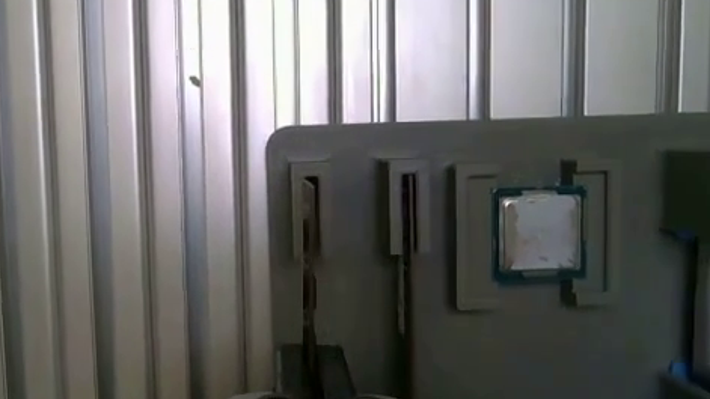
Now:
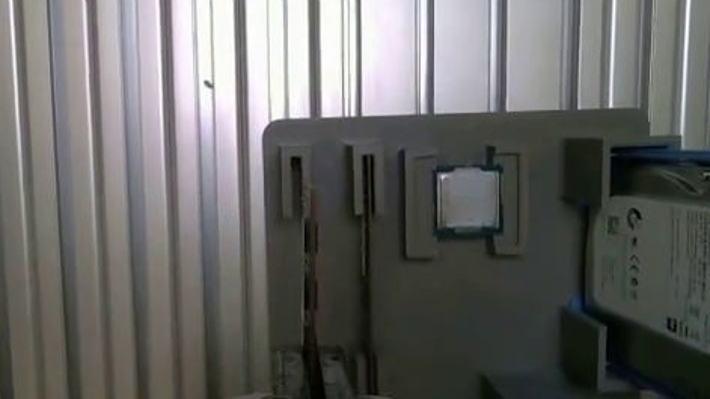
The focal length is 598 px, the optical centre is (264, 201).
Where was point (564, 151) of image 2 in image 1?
[664, 168]
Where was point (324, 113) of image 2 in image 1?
[347, 118]
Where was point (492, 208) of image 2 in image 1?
[571, 244]
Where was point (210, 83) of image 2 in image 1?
[197, 79]
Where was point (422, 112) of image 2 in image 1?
[475, 116]
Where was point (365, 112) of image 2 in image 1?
[400, 116]
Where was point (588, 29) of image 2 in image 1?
[693, 8]
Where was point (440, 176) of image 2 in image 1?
[504, 203]
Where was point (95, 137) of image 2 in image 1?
[47, 148]
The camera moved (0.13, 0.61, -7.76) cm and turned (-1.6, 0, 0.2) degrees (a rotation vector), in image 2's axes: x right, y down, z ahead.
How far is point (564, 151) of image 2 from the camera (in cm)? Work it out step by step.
Match in image 1: (664, 168)
Lens distortion: small
Corrected for the turn = (664, 168) rotated by (1.6, 0, -0.2) degrees = (665, 150)
Shift in x = 665 − 564 = 101 px
Pixels from centre = 665 − 264 = 401 px
Depth = (focal length × move right − pixels from centre × move ahead) ÷ shift = (598 × 0.13 − 401 × (-7.76)) ÷ 101 = (77.74 − (-3111.76)) ÷ 101 = 3189.5 ÷ 101 = 31.6 cm
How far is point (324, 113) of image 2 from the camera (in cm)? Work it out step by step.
Match in image 1: (347, 118)
Lens distortion: small
Corrected for the turn = (347, 118) rotated by (1.6, 0, -0.2) degrees = (347, 101)
Shift in x = 347 − 324 = 23 px
Pixels from centre = 347 − 264 = 83 px
Depth = (focal length × move right − pixels from centre × move ahead) ÷ shift = (598 × 0.13 − 83 × (-7.76)) ÷ 23 = (77.74 − (-644.08)) ÷ 23 = 721.82 ÷ 23 = 31.4 cm
